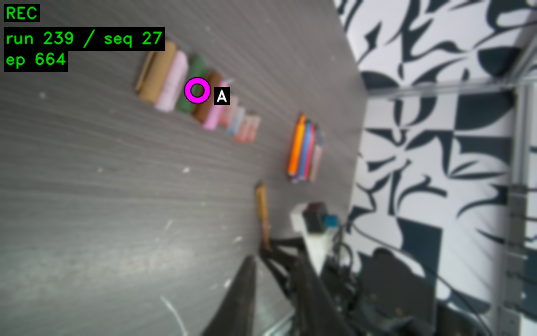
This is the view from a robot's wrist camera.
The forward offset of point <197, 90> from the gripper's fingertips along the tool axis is 15.9cm.
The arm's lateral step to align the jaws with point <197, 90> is 8.3cm to the left.
